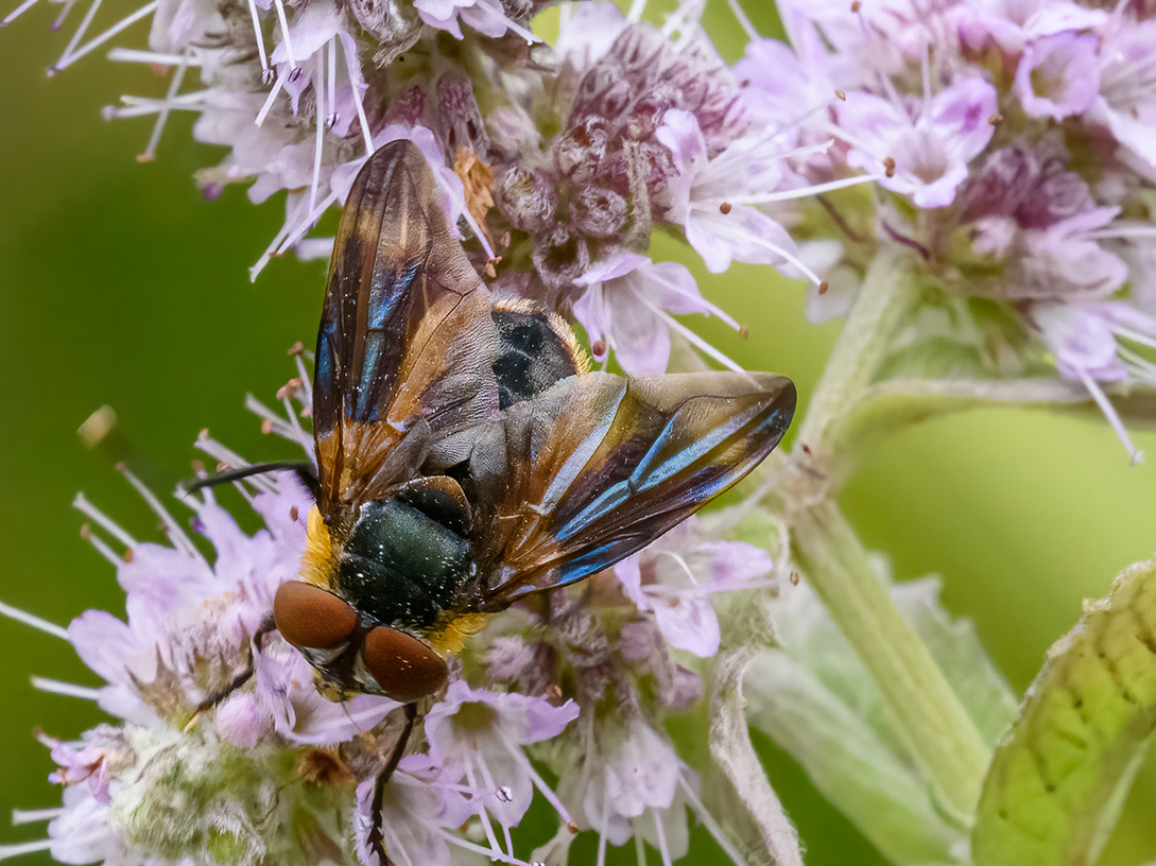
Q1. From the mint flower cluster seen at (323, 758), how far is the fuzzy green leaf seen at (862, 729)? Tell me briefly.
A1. It comes to 1.4 centimeters.

